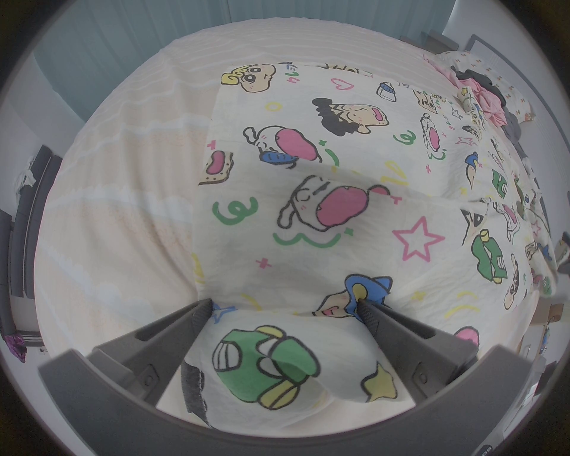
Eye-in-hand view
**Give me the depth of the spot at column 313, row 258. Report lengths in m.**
0.081 meters

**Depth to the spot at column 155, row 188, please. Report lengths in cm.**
8.8 centimeters

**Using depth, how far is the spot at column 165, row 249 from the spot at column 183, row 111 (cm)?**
12.8 centimeters

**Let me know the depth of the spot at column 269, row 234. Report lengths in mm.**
81 millimeters

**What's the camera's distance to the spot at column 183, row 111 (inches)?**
4.2 inches

